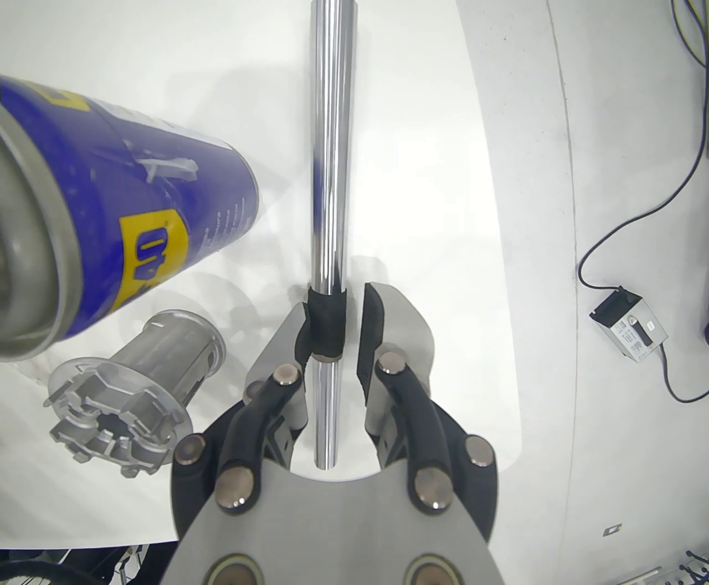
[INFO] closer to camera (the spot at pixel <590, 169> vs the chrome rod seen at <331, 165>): The chrome rod seen at <331, 165>
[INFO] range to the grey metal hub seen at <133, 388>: 9cm
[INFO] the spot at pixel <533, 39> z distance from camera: 57cm
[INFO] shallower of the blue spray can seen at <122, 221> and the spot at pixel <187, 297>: The blue spray can seen at <122, 221>
